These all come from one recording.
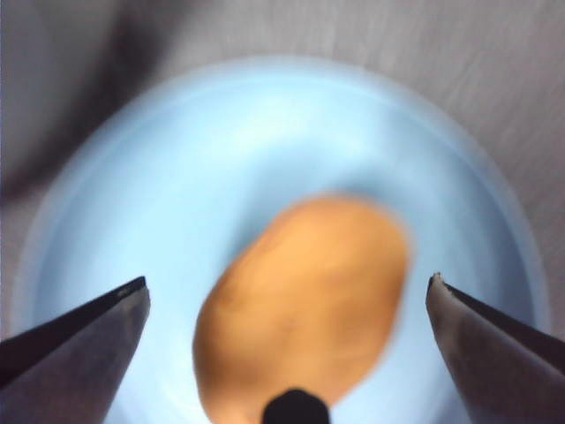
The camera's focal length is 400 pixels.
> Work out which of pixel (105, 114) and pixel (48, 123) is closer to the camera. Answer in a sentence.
Looking at pixel (105, 114) and pixel (48, 123), the camera sits closer to pixel (48, 123).
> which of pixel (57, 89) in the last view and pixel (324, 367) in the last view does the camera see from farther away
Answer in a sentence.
When pixel (57, 89) in the last view and pixel (324, 367) in the last view are compared by camera distance, the farther is pixel (57, 89) in the last view.
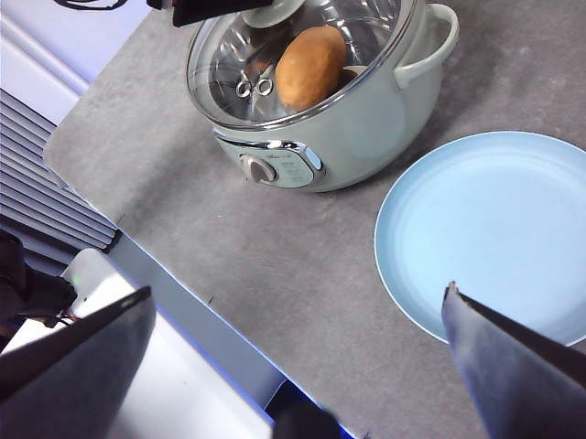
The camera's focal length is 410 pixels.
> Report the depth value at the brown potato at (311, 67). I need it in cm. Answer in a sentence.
Measured from the camera, the brown potato at (311, 67) is 41.3 cm away.
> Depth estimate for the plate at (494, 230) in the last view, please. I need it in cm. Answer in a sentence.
In camera coordinates, the plate at (494, 230) in the last view has a depth of 36.6 cm.
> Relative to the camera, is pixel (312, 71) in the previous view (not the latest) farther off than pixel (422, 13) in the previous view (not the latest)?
no
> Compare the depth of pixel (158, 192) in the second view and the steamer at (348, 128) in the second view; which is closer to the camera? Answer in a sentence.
Between pixel (158, 192) in the second view and the steamer at (348, 128) in the second view, the one that comes first in depth is the steamer at (348, 128) in the second view.
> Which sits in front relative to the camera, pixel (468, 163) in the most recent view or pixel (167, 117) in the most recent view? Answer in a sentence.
Measured from the camera, the closer of pixel (468, 163) in the most recent view and pixel (167, 117) in the most recent view is pixel (468, 163) in the most recent view.
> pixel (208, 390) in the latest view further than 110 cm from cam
no
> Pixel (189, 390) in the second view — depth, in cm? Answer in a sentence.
From where the picture was taken, pixel (189, 390) in the second view is about 46.2 cm away.
